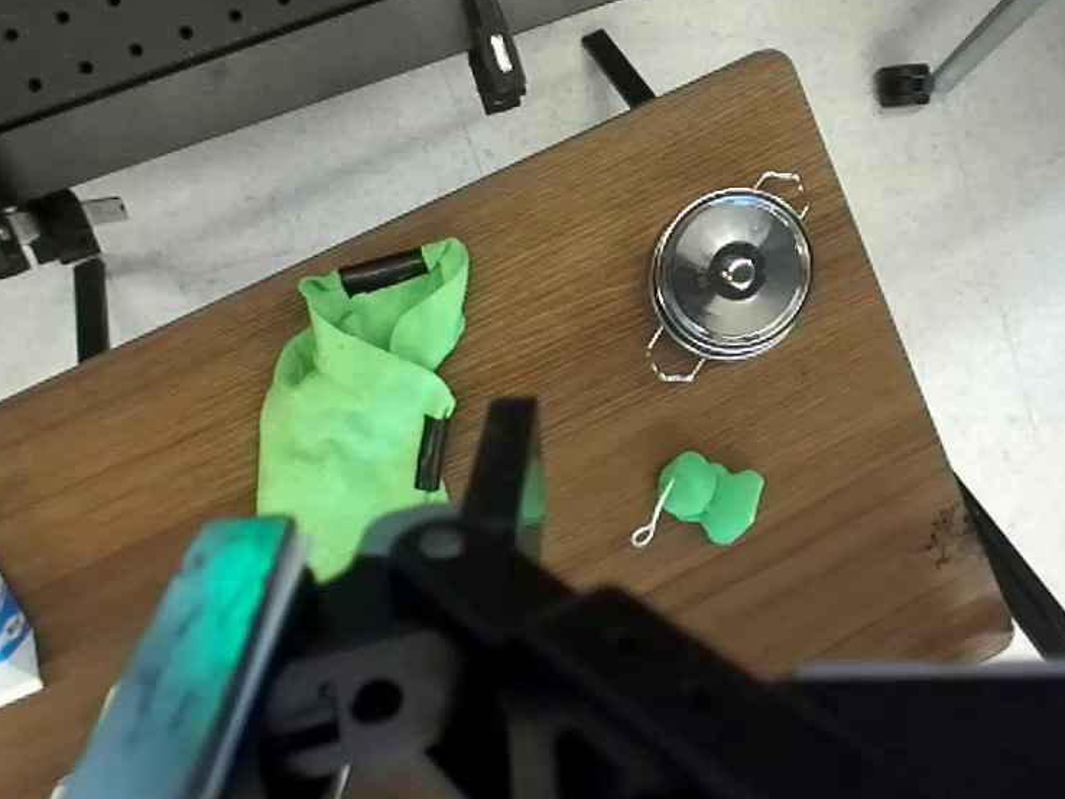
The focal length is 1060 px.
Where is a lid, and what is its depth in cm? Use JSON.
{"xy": [733, 259], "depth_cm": 63.5}
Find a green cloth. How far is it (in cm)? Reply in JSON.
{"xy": [354, 392], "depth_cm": 58.5}
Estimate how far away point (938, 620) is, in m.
0.74
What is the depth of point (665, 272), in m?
0.63
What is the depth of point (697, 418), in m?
0.68
